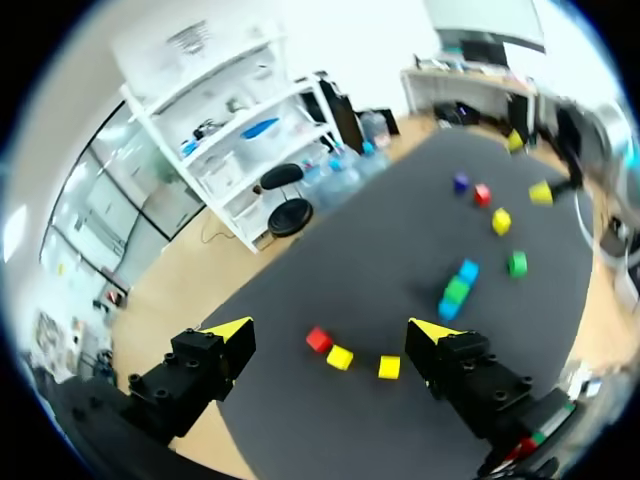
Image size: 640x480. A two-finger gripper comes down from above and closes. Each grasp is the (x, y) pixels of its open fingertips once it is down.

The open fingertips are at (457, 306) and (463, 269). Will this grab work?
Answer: No

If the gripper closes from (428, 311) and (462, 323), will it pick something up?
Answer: No

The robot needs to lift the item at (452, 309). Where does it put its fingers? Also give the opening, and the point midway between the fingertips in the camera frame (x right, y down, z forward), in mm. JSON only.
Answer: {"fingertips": [[447, 282], [470, 296]], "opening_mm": 52, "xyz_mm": [228, 80, 316]}

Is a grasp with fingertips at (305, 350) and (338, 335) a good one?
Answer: Yes

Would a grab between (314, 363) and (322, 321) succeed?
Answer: Yes

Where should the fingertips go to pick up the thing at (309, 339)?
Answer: [[311, 351], [330, 331]]

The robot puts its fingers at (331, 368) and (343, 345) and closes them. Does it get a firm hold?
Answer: Yes

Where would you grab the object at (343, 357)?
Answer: [[327, 352], [356, 365]]

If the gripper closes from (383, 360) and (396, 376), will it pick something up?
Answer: No

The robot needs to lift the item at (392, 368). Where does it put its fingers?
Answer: [[375, 366], [405, 369]]

